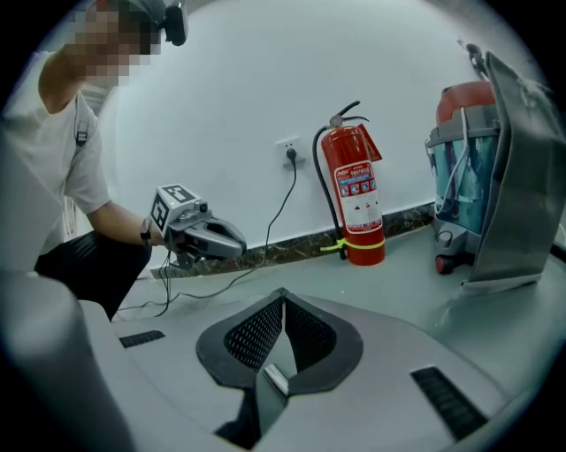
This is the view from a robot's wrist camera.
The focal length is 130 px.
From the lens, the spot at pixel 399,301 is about 22.3 centimetres away.
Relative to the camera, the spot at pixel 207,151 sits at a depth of 48.1 centimetres.
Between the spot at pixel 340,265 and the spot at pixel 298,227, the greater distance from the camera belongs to the spot at pixel 298,227.
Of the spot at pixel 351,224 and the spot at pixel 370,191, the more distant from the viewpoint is the spot at pixel 351,224.
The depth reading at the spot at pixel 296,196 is 49.4 centimetres.
